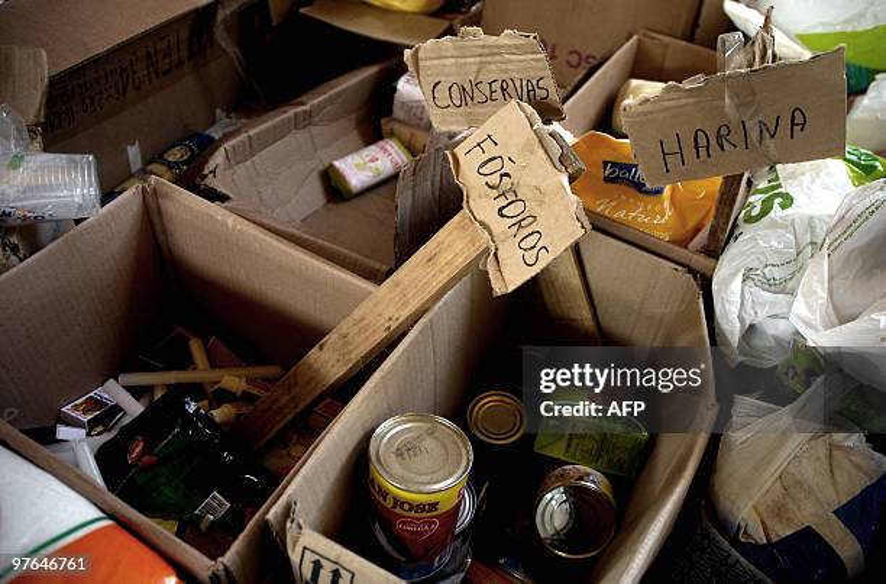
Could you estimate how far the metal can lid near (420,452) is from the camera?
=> The camera is 32.4 inches from the metal can lid near (420,452).
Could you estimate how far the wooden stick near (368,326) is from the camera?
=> The camera is 35.7 inches from the wooden stick near (368,326).
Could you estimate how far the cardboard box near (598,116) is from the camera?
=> The camera is 50.3 inches from the cardboard box near (598,116).
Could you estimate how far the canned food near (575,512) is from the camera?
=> The camera is 36.2 inches from the canned food near (575,512).
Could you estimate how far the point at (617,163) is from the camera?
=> The camera is 41.6 inches from the point at (617,163).
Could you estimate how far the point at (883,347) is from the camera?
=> The camera is 32.7 inches from the point at (883,347).
